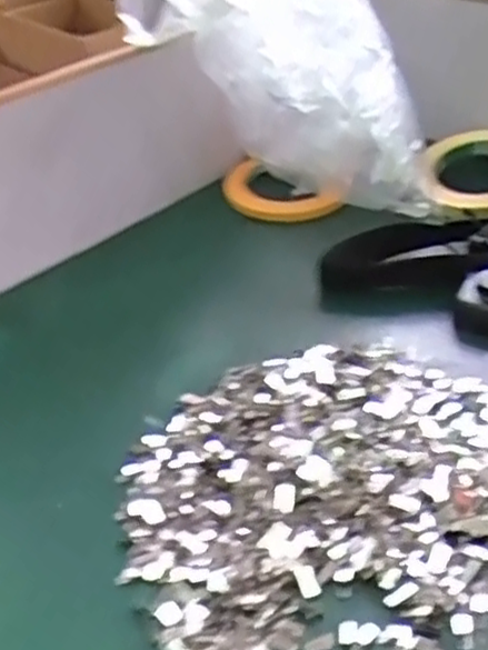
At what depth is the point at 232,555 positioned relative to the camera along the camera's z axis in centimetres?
36.4

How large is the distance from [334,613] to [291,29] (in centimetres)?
39.2

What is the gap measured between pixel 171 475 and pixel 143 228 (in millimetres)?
258

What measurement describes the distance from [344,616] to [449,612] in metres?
0.046

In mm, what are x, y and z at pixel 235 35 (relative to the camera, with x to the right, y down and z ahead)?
(-6, -205, 549)

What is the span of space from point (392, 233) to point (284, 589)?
0.281 m

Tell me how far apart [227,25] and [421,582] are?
1.277ft

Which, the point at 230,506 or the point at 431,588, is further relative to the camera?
the point at 230,506

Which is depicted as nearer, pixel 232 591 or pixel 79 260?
pixel 232 591

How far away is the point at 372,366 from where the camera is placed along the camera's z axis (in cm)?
46.1

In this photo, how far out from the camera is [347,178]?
603 millimetres

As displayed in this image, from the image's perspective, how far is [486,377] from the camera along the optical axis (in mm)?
458

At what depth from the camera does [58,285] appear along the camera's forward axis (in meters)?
0.575

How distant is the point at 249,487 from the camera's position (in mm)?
390

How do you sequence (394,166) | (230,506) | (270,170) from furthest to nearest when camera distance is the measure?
1. (270,170)
2. (394,166)
3. (230,506)

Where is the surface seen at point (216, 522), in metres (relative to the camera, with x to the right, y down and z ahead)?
(-0.014, 0.097, 0.383)

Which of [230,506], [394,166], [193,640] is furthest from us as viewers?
[394,166]

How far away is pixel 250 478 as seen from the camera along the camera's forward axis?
39.3 cm

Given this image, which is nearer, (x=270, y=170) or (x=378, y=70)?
(x=378, y=70)

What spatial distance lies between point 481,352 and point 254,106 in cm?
25.5

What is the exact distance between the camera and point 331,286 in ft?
1.732

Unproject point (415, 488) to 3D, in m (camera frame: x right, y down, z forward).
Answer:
(0.085, 0.081, 0.384)

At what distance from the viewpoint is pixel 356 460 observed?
40.0 centimetres
